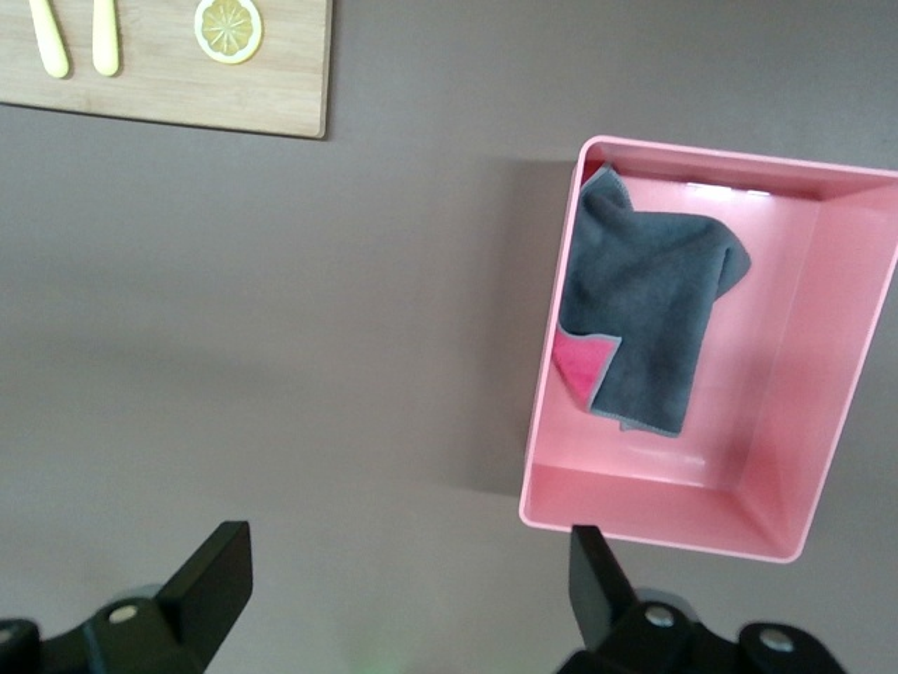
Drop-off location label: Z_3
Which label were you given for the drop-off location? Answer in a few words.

Z_3

Does the bin near (x=822, y=423) lie closer than 20 cm to the tips of the claw?

No

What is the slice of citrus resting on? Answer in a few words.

The light wooden board

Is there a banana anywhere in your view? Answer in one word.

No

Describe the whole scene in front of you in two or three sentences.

A pink rectangular bin sits on a plain grey surface, with a dark blue-grey cloth that has a bright pink patch lying inside it. At the top left is part of a light wooden board with a lemon slice and two pale yellow handle-like objects on it. Two black gripper parts reach in from the bottom edge.

